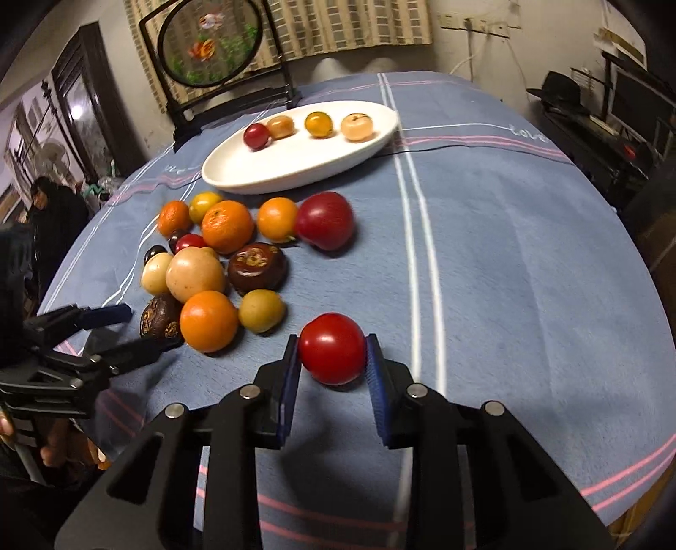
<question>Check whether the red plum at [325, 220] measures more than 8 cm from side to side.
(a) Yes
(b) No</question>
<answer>b</answer>
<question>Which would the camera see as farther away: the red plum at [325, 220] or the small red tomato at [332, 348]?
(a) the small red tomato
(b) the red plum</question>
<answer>b</answer>
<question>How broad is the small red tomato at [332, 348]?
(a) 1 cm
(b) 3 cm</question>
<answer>b</answer>
